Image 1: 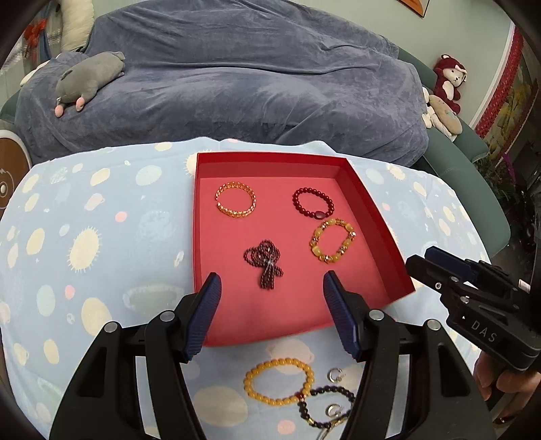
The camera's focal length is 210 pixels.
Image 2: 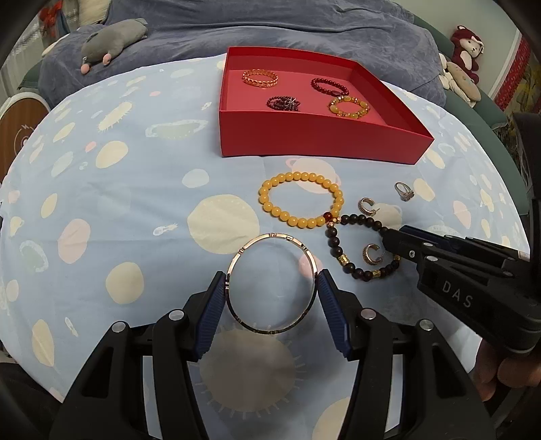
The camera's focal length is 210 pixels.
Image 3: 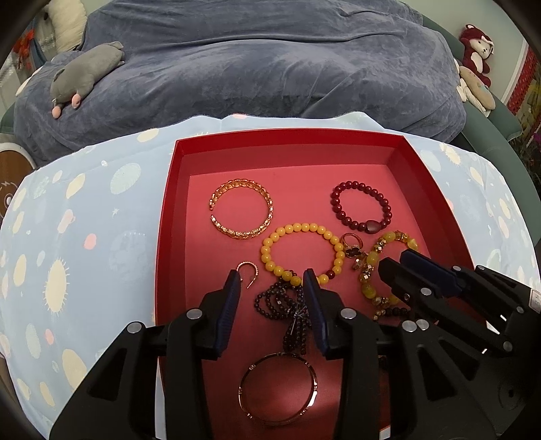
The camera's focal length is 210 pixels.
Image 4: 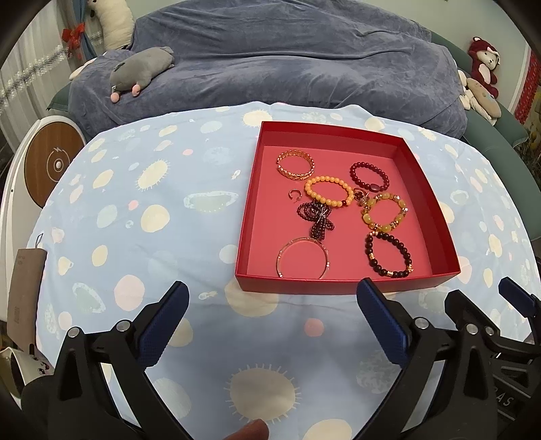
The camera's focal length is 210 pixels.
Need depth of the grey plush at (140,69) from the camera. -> Estimated at 652 mm.
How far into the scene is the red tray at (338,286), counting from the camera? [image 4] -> Estimated at 174 mm.
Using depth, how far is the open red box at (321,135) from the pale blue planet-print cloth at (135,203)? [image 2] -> Around 175 mm, point to point.
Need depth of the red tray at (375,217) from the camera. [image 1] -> I'd estimate 272 mm.
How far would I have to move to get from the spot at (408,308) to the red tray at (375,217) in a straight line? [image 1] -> 148 mm
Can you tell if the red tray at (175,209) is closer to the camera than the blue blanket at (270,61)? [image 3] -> Yes
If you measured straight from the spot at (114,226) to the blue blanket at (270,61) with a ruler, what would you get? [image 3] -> It's about 651 mm.
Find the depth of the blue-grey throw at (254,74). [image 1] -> 774 mm, roughly.
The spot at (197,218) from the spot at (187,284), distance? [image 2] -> Estimated: 51 mm.
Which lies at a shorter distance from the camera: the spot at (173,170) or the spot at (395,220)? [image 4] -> Should be the spot at (395,220).
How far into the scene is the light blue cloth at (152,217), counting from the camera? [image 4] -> That's 255 mm.
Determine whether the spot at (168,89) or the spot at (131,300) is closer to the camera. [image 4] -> The spot at (131,300).
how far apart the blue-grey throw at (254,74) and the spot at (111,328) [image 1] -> Approximately 1000 mm.
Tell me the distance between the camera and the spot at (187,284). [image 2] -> Estimated at 128 mm.
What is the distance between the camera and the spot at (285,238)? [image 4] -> It's about 237 mm away.
